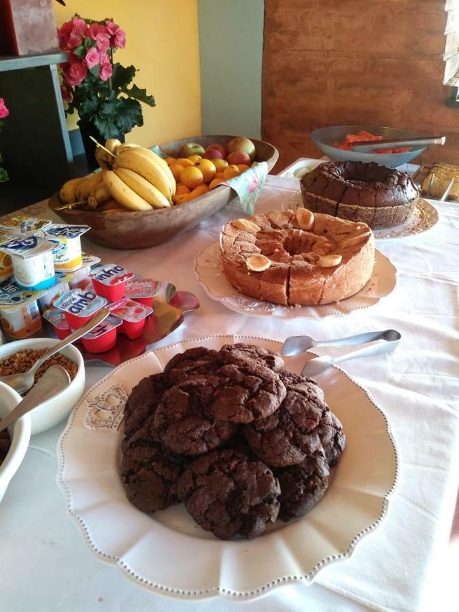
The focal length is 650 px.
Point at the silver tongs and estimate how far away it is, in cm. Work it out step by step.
Pixel: (327, 360)
Opposite edges: (283, 355), (399, 340)
Span in the image = √((399 - 283)² + (355 - 340)²) = 117 px
Physical span ≈ 16.1 cm
Distance from the camera = focal length × physical span / span in the image = 650 × 16.1 / 117 = 89.4 cm
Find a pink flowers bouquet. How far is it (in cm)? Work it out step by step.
Pixel: (99, 77)
Opposite edges: (75, 15), (121, 133)
Span in the image = √((121 - 75)² + (133 - 15)²) = 127 px
Physical span ≈ 28.8 cm
Distance from the camera = focal length × physical span / span in the image = 650 × 28.8 / 127 = 147.4 cm
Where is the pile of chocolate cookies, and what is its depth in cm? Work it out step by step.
Pixel: (229, 440)
Opposite edges: (125, 434), (343, 446)
Span in the image = √((343 - 125)² + (446 - 434)²) = 218 px
Physical span ≈ 23.5 cm
Distance from the camera = focal length × physical span / span in the image = 650 × 23.5 / 218 = 70.1 cm
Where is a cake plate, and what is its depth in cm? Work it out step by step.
Pixel: (177, 534)
Opposite edges: (63, 491), (387, 499)
Span in the image = √((387 - 63)² + (499 - 491)²) = 324 px
Physical span ≈ 33.6 cm
Distance from the camera = focal length × physical span / span in the image = 650 × 33.6 / 324 = 67.4 cm
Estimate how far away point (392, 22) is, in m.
2.00
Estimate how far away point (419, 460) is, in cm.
75.7
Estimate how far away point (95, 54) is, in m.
1.39
